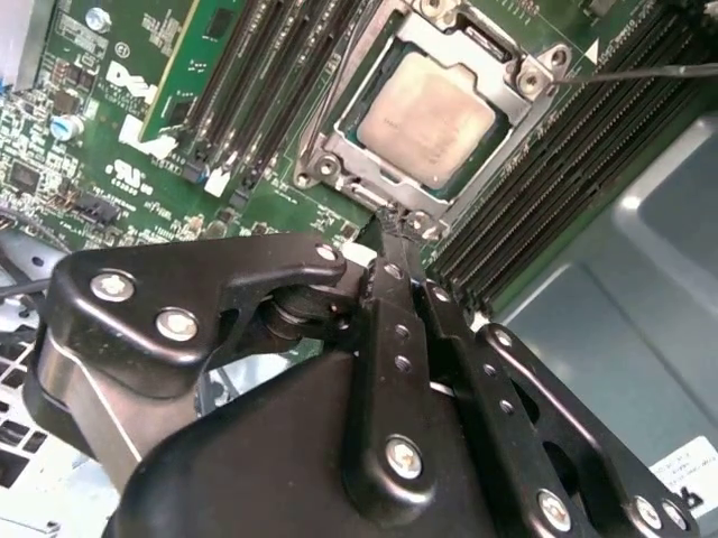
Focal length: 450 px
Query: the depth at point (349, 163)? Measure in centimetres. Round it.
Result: 18 cm.
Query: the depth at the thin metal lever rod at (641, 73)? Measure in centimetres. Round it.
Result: 13 cm.
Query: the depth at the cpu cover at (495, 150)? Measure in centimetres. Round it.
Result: 18 cm.
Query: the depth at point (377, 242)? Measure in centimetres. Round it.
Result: 15 cm.
